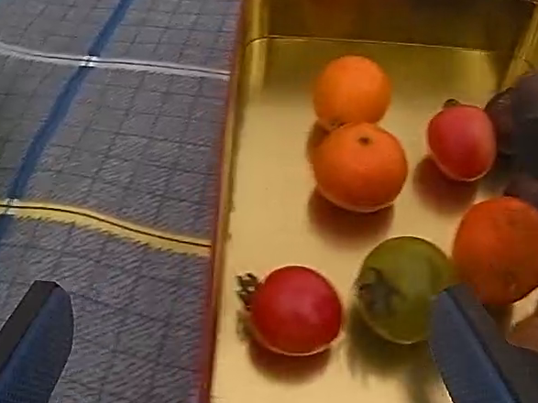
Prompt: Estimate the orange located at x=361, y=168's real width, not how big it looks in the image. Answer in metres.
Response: 0.039 m

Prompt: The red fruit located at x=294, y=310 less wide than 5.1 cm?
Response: yes

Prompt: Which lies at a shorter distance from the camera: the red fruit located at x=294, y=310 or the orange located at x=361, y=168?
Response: I'd say the red fruit.

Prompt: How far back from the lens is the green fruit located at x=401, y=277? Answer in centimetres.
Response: It's about 18.1 cm away.

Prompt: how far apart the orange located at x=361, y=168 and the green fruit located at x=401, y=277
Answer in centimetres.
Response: It comes to 5.4 cm.

